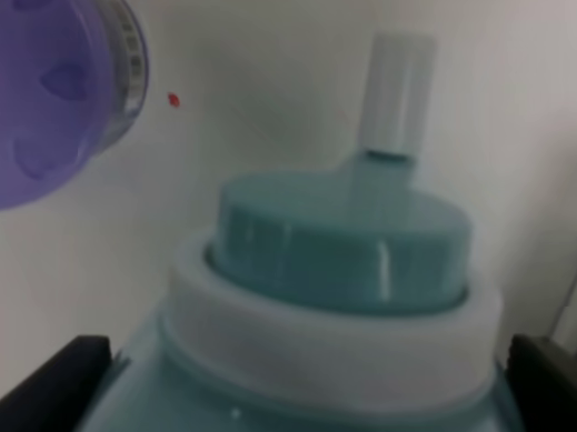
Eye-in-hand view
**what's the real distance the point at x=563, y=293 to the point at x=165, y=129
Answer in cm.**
15.6 centimeters.

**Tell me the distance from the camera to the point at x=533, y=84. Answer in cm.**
22.6 centimeters.

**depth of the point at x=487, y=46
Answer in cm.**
22.4 centimeters.

